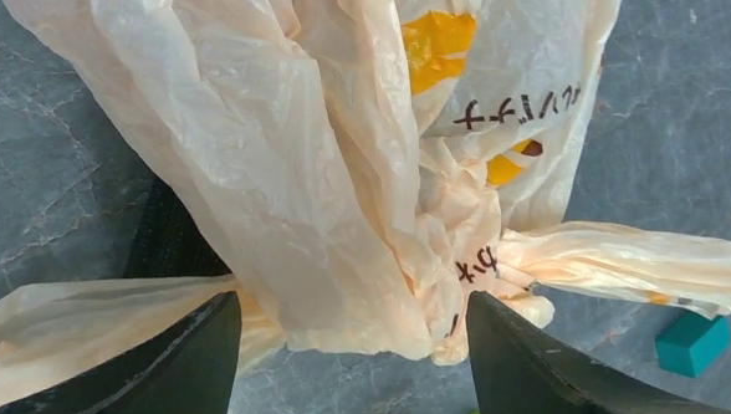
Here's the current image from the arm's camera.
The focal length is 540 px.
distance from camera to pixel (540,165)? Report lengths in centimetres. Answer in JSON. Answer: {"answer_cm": 19.7}
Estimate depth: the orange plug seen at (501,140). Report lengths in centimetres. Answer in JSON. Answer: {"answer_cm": null}
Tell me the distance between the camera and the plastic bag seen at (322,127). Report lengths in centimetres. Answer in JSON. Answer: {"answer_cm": 12.5}
